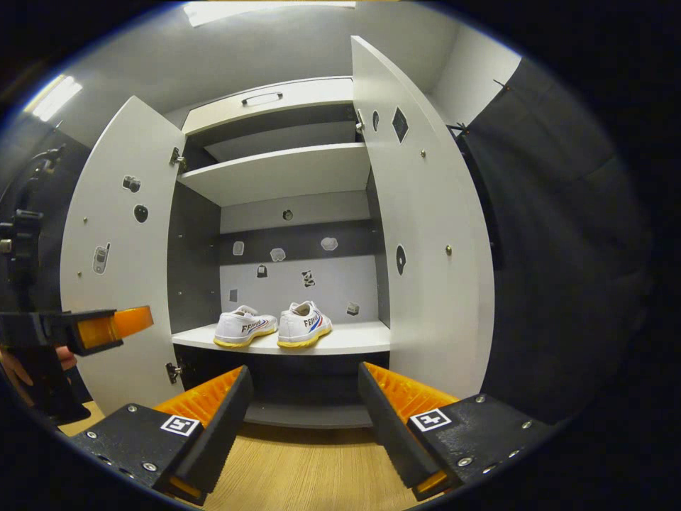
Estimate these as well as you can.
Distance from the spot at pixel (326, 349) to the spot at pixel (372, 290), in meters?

0.310 meters

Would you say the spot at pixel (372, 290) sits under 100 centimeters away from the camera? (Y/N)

Y

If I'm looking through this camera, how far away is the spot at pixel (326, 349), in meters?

0.371 meters

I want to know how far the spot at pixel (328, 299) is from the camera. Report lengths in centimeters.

64.5 centimeters

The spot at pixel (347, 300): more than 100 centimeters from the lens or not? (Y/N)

N

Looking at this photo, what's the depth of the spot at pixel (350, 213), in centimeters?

68.5 centimeters

